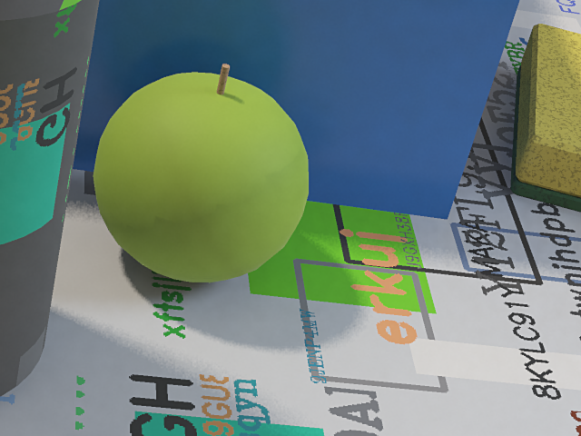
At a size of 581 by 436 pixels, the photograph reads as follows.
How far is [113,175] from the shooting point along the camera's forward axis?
19.44 inches

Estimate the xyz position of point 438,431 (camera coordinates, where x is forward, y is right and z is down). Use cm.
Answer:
(48.8, 4.7, 6.8)

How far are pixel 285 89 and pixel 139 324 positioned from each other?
10.7 cm

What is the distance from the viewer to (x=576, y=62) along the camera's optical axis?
0.662m

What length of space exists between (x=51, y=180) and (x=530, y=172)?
0.250m

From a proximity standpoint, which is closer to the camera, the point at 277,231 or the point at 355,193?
the point at 277,231

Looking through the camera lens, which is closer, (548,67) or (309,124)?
(309,124)

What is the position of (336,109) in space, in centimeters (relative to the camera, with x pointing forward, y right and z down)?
(55.8, 1.7, -3.9)

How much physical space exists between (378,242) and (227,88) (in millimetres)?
99

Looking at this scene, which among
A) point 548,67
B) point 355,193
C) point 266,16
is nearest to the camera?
point 266,16

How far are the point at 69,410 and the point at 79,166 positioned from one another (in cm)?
12.9

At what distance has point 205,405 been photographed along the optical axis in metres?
0.475

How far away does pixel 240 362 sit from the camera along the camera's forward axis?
49.5 centimetres

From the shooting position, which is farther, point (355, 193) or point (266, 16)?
point (355, 193)

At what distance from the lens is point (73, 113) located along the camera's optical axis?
1.352 ft

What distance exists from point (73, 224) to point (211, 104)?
3.03 inches

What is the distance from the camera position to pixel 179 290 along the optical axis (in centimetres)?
51.9

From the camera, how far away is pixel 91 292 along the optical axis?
508 mm

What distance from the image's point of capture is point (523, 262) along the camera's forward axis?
0.577 meters

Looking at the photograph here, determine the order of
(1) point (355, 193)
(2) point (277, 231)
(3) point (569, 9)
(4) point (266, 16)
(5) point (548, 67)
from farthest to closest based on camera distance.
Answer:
(3) point (569, 9)
(5) point (548, 67)
(1) point (355, 193)
(4) point (266, 16)
(2) point (277, 231)

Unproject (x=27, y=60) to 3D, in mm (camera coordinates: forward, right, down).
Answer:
(381, -65, -39)

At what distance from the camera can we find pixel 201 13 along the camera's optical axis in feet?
1.743
